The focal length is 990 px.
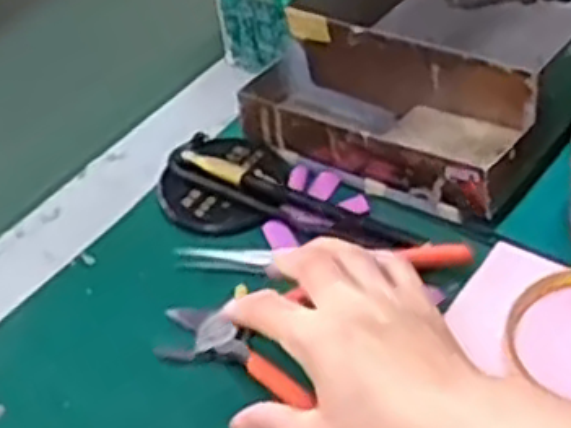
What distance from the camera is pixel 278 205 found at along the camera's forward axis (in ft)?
1.736

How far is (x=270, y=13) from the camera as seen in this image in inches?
23.36

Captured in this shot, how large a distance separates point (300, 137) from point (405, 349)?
0.649ft

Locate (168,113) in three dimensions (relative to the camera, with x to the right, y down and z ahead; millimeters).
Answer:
(-69, -62, 623)

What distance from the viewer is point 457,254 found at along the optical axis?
0.481m

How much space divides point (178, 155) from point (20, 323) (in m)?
0.122

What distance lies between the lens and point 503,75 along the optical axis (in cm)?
49.7

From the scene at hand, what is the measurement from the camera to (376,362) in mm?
369

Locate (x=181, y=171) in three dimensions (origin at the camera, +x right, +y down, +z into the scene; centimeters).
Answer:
(-5.5, -2.3, 55.2)

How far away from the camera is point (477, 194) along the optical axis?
0.484 m

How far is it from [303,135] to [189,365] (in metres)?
0.144

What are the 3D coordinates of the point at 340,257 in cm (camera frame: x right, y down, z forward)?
(2.4, 1.8, 42.0)

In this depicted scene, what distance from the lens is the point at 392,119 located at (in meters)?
0.556

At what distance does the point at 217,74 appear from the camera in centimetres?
65.2

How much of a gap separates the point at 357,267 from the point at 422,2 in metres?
0.291

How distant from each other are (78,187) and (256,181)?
4.11 inches

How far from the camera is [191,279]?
1.665ft
